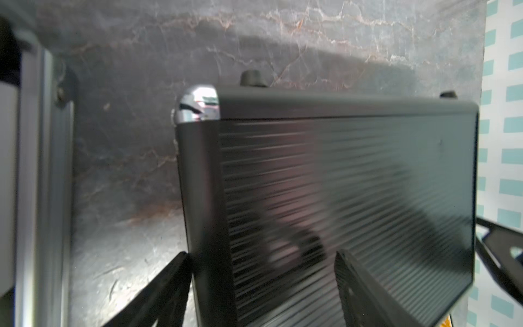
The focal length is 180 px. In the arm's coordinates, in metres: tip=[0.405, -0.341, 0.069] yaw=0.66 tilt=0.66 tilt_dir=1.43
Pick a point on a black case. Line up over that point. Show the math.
Black case: at (395, 161)
Going straight down, the gripper lands at: (264, 262)
Offset right in the picture ≈ 0.100 m
Offset up in the picture ≈ 0.048 m
Picture right, in the arm's axes = (cos(yaw), sin(yaw)) = (cos(0.66), sin(0.66)) = (0.790, 0.613)
Picture up, in the arm's axes = (-sin(yaw), cos(yaw)) = (-0.613, 0.790)
Move = offset right × picture right + offset up × picture up = 0.100 × (0.790, 0.613) + 0.048 × (-0.613, 0.790) = (0.050, 0.099) m
New position = tip + move = (0.405, -0.341) + (0.050, 0.099) = (0.455, -0.242) m
Length of the move = √(0.050² + 0.099²) = 0.111 m
Lined up before moving (within 0.02 m)? 0.111 ≥ 0.02, so no
